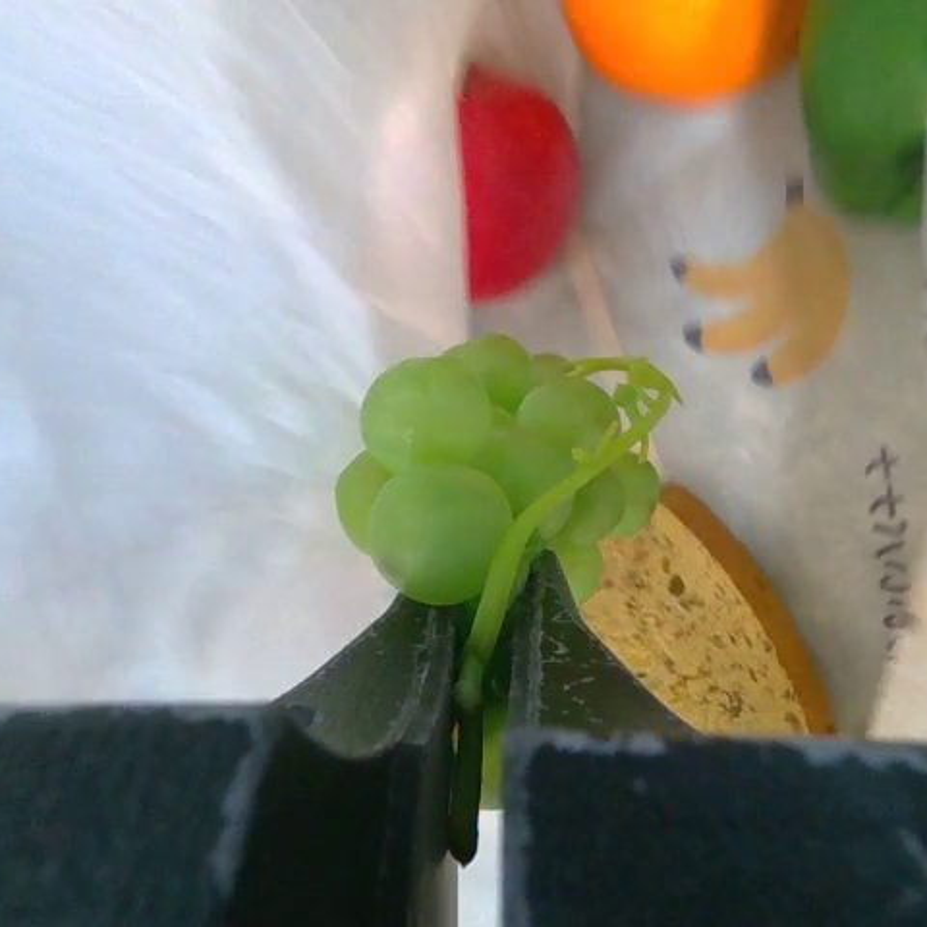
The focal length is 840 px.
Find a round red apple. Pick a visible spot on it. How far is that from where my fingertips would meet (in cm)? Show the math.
Where the fingertips would meet: pixel (504, 566), depth ≈ 14.9 cm
Round red apple: pixel (520, 159), depth ≈ 25.2 cm
Forward = object depth − fingertip depth = 25.2 − 14.9 = 10.3 cm
Right of the fingertips ≈ 0.1 cm
Down from the fingertips ≈ -11.1 cm
Straight-line distance = √(forward² + right² + down²) = √(10.3² + 0.1² + (-11.1)²) = 15.1 cm
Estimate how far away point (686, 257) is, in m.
0.276
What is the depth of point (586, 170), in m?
0.287
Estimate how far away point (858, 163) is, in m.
0.208
